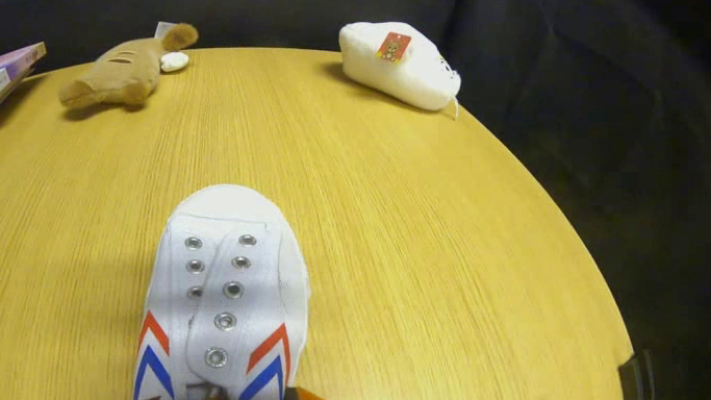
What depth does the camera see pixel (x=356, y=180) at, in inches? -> 12.1 inches.
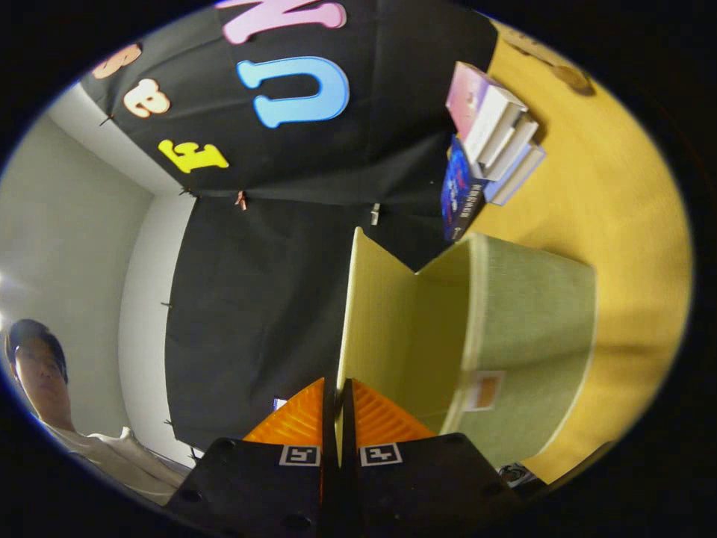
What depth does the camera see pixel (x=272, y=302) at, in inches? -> 40.5 inches.
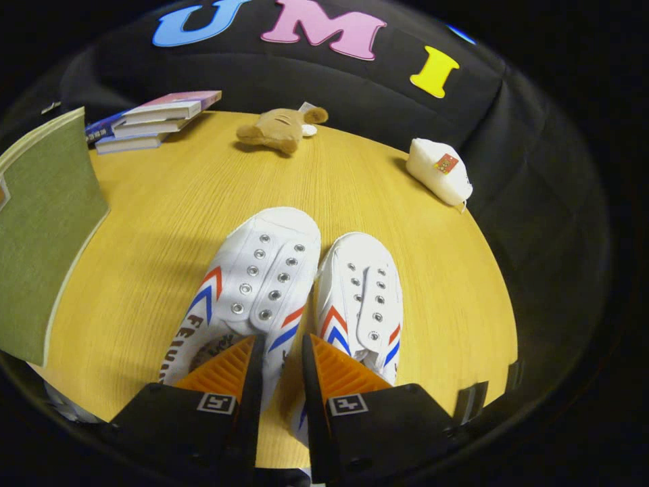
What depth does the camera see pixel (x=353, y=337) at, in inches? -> 5.8 inches.
